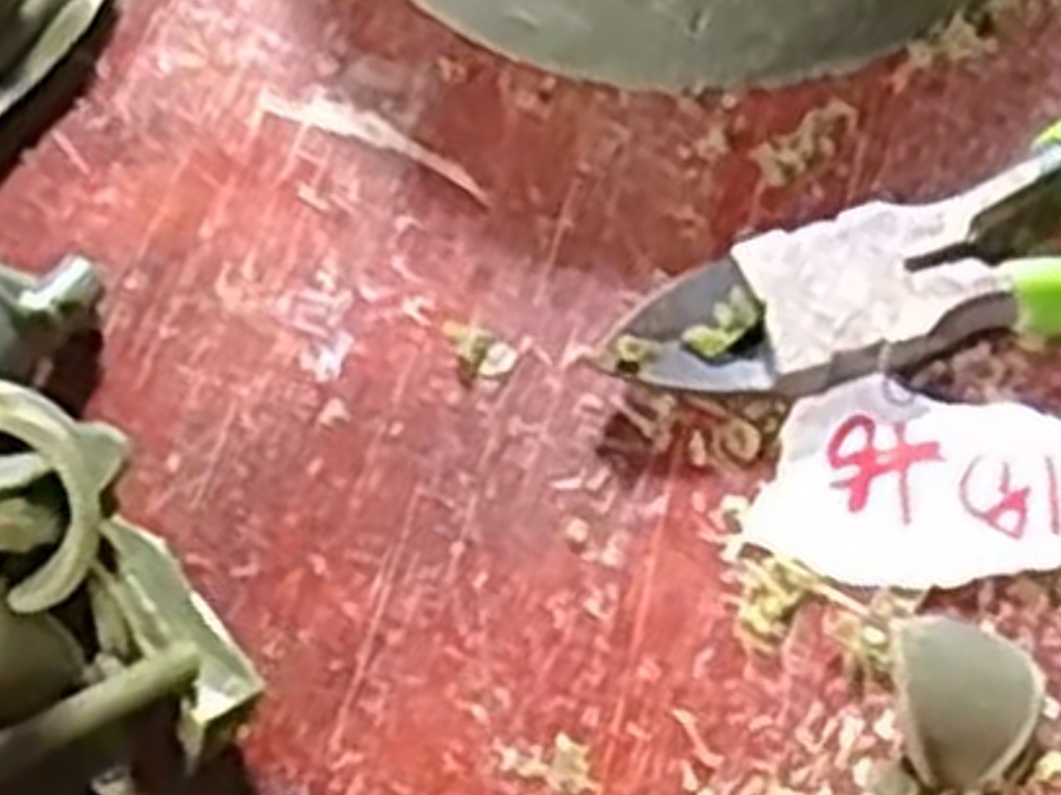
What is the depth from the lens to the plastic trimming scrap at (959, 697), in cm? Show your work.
Edges: (960, 617), (960, 794)
Actual span across the view ~ 2.2 cm
Span in pixels = 794 - 617 = 177 px
Focal length ~ 1890 px
Depth = focal length * actual span / span in pixels = 1890 * 2.2 / 177 = 23.5 cm
